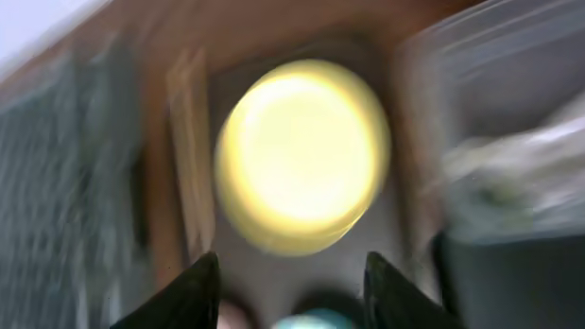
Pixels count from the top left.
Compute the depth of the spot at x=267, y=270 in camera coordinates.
Roughly 36.2 cm from the viewpoint.
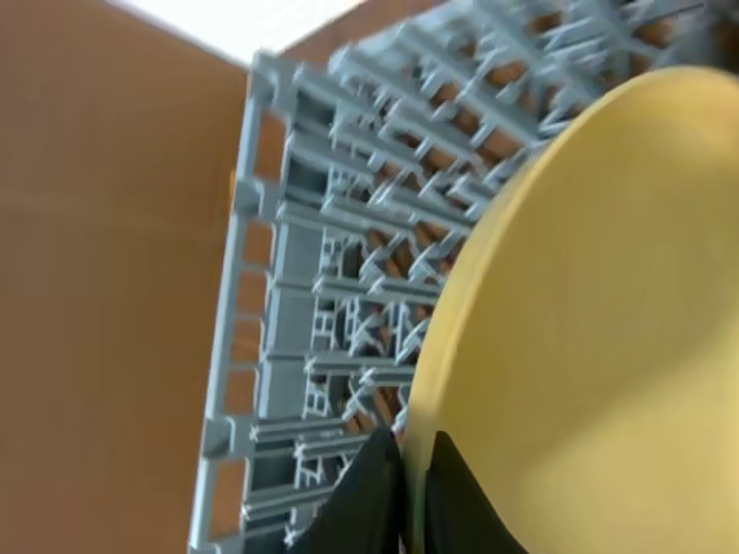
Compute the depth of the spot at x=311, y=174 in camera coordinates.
Roughly 44.0 cm from the viewpoint.
